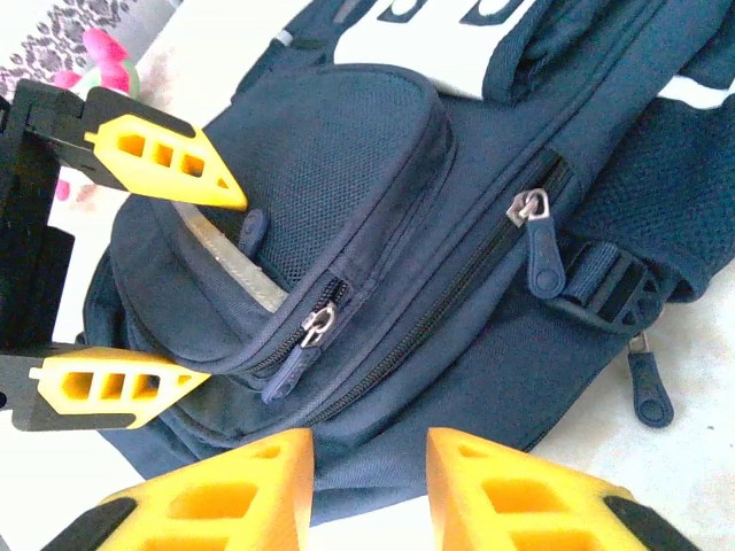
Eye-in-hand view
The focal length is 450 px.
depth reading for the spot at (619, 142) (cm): 17.7
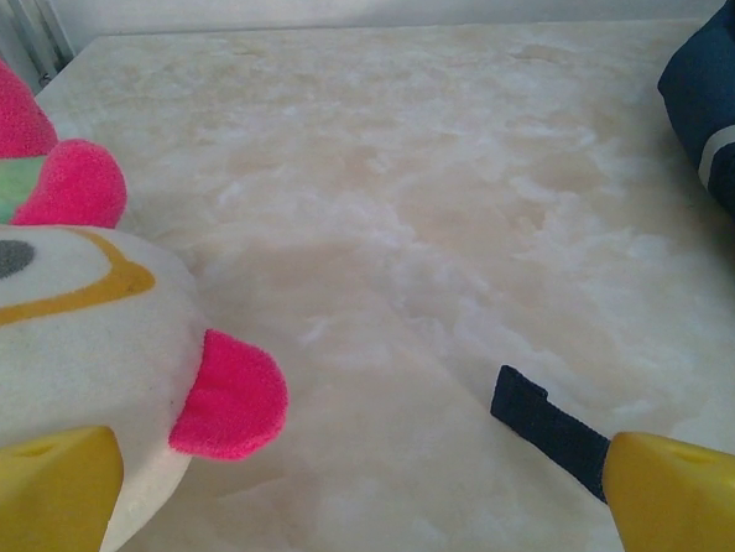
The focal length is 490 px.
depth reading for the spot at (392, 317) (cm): 19.8
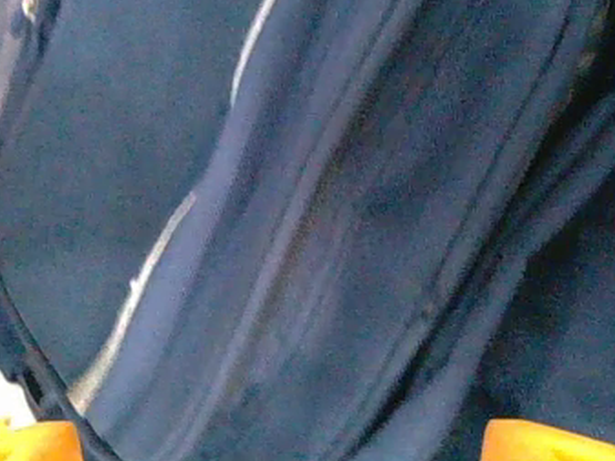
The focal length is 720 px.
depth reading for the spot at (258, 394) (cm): 21.1
